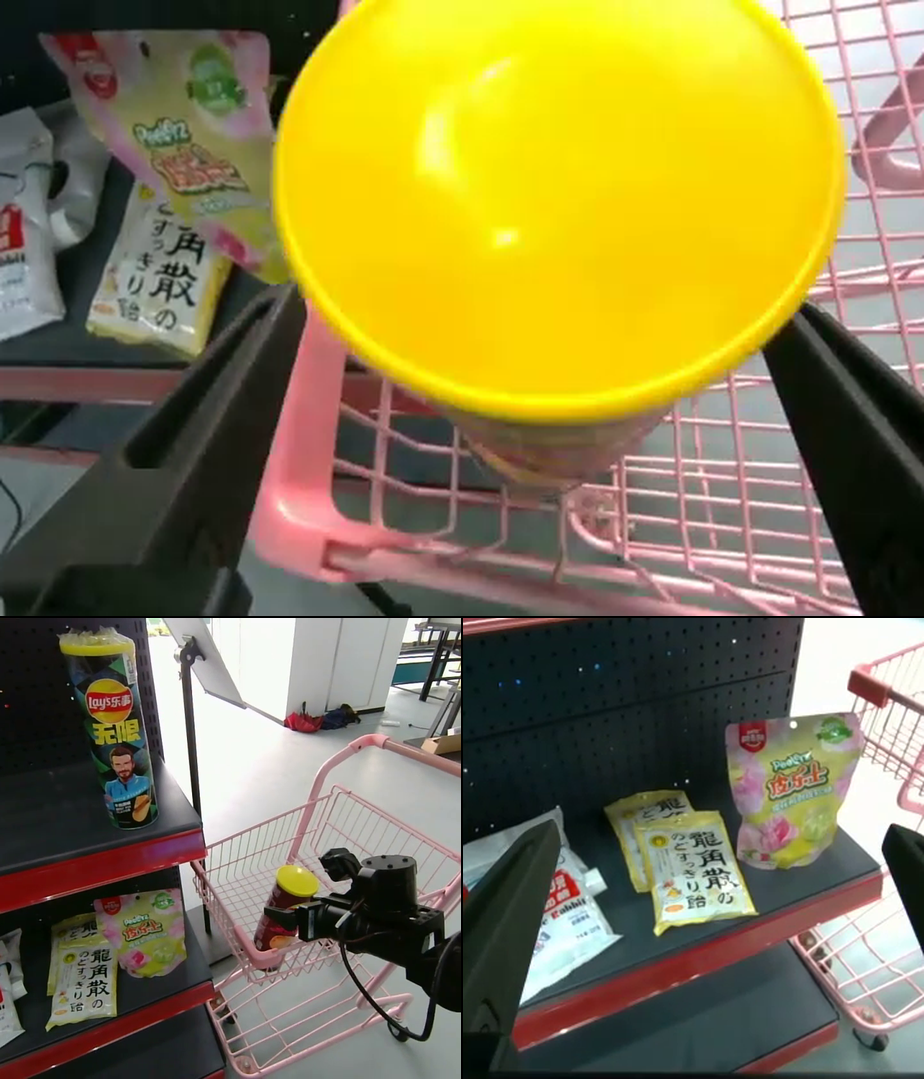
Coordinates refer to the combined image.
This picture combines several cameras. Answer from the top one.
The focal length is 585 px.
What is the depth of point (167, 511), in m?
0.071
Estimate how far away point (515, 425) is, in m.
0.068
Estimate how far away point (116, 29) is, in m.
0.311
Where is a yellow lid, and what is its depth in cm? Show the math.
Location: (556, 196)
Endpoints: (276, 211), (842, 211)
Apparent span = 842 - 276 = 566 px
Real span ≈ 6.4 cm
Distance = focal length × real span / apparent span = 585 × 6.4 / 566 = 6.6 cm
